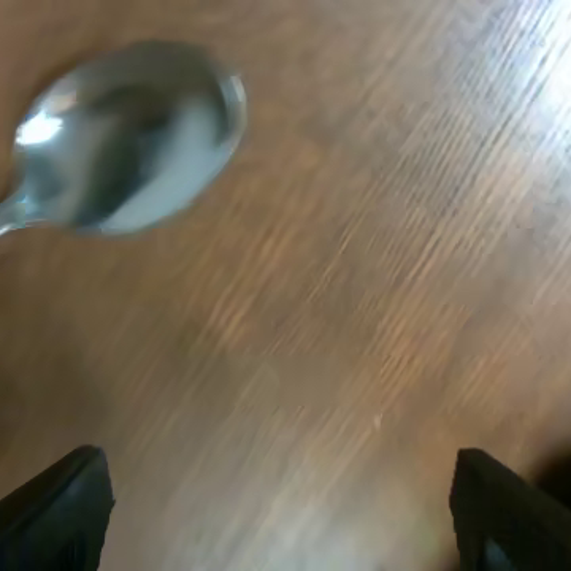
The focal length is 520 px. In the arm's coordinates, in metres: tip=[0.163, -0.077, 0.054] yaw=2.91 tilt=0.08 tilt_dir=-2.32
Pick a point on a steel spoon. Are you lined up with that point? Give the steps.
Steel spoon: at (129, 132)
Where the gripper would land: (266, 324)
Error right in the picture ~ -0.036 m
Error up in the picture ~ 0.056 m
Picture right, in the arm's axes = (cos(yaw), sin(yaw)) = (cos(2.91), sin(2.91)) = (-0.973, 0.230)
Picture up, in the arm's axes = (-sin(yaw), cos(yaw)) = (-0.230, -0.973)
Move = error right * picture right + error up * picture up = -0.036 * (-0.973, 0.230) + 0.056 * (-0.230, -0.973) = (0.022, -0.063) m
Target = tip + move = (0.163, -0.077) + (0.022, -0.063) = (0.185, -0.140) m
Distance to move = sqrt(0.022**2 + (-0.063)**2) = 0.067 m
Lined up (within 0.02 m)? 0.067 >= 0.02, so no
